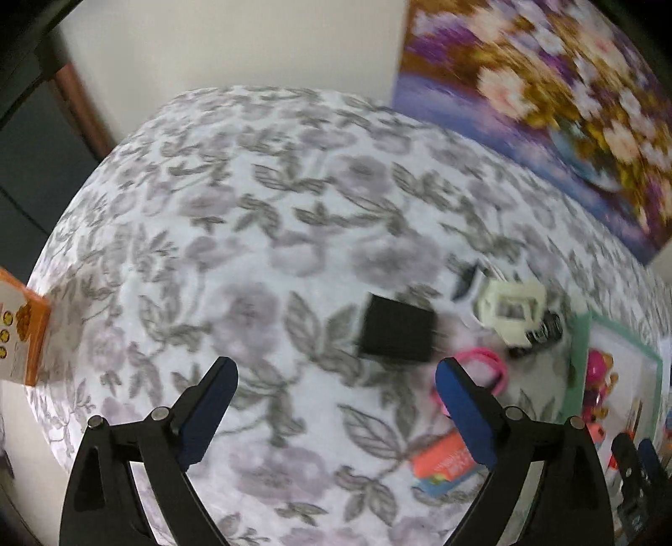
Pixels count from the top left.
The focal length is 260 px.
camera-to-black plug cube at (397,334) distance: 165 millimetres.
lens-to-point at (249,239) distance: 225 millimetres.
the orange-blue card at (445,462) vs the point at (252,353) farther: The point at (252,353).
camera-to-point at (182,106) distance: 359 millimetres.
nearer to lens (the point at (374,332) / the point at (290,179)): The point at (374,332).
viewer distance to the point at (349,241): 223 millimetres.
